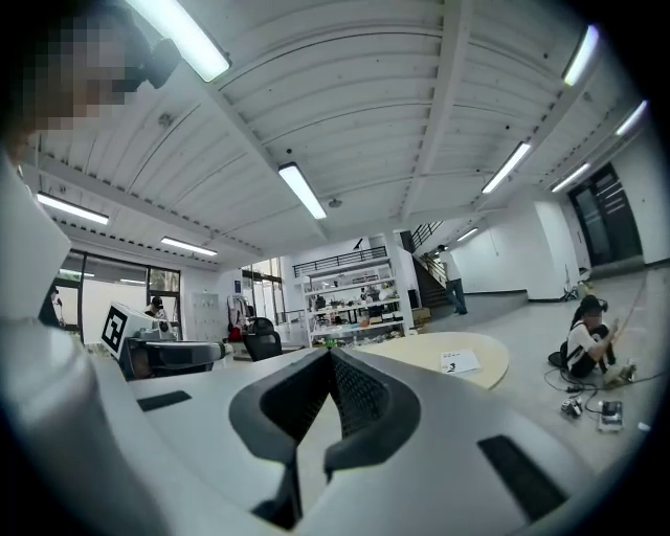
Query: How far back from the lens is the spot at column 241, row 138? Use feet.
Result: 3.5
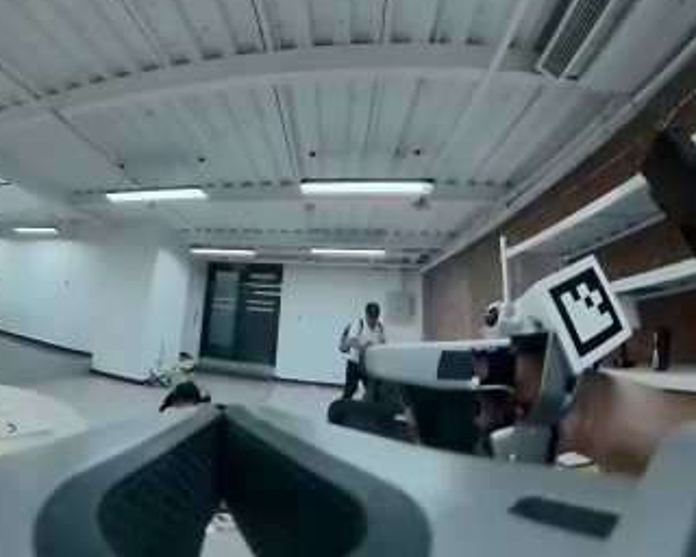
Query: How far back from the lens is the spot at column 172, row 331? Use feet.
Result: 16.8
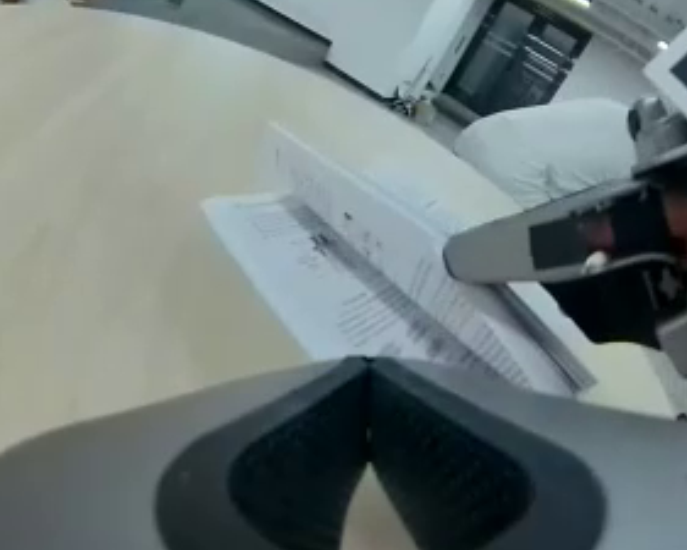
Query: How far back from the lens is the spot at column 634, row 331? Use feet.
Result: 0.5
